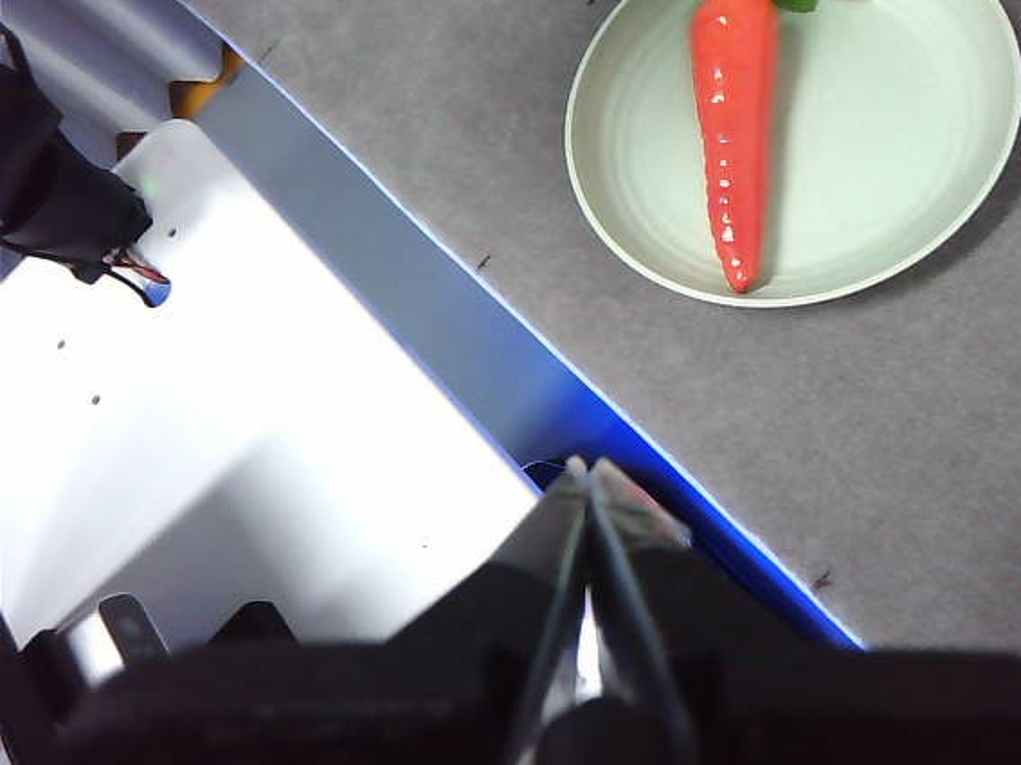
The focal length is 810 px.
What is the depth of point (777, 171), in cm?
37.5
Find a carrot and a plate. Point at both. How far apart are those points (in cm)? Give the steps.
Carrot: at (737, 125), depth ≈ 35.8 cm
Plate: at (901, 101), depth ≈ 36.7 cm
Offset across the image ≈ 7.6 cm
Depth offset = 36.7 − 35.8 = 0.9 cm
Straight-line distance = √(offset across the image² + depth offset²) = √(7.6² + 0.9²) = 7.7 cm
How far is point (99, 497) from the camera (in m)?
0.433
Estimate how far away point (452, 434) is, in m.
0.385
